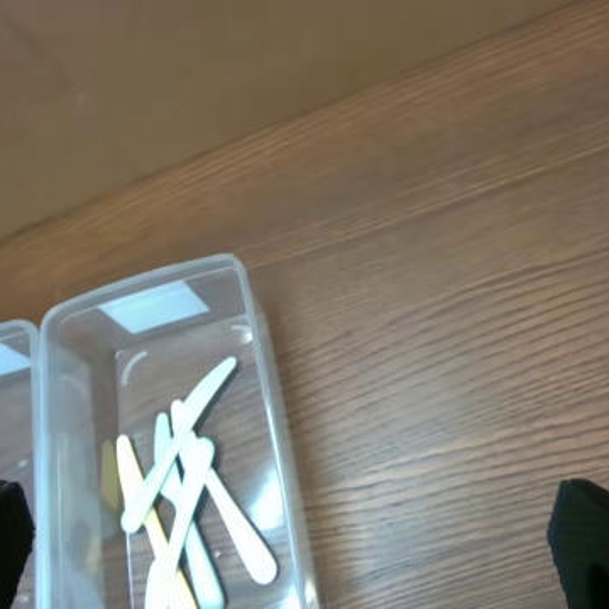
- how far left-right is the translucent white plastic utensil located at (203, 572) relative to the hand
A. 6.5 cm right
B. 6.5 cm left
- B
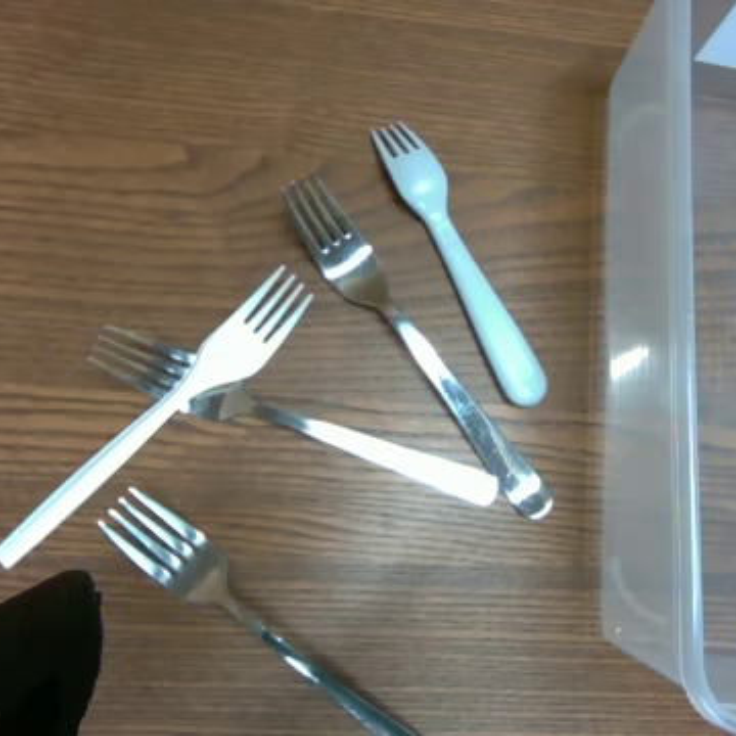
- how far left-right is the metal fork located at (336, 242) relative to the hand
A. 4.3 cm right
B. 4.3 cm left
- B
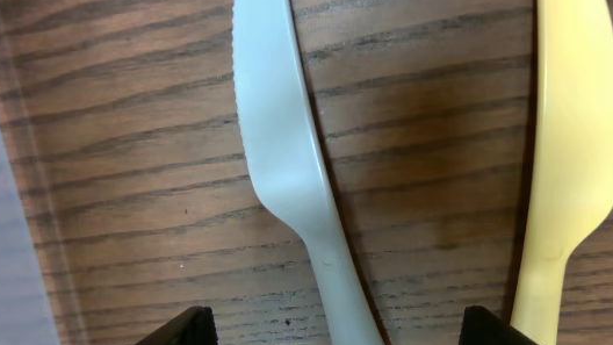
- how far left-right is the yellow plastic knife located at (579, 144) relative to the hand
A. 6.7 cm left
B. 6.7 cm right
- B
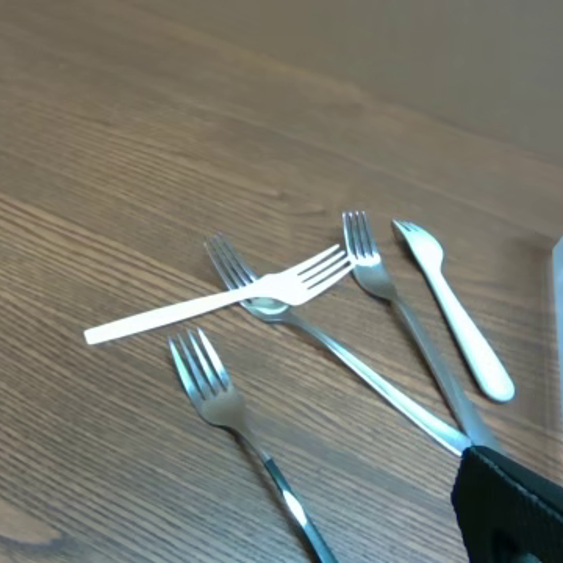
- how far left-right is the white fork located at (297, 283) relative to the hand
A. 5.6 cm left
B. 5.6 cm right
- B
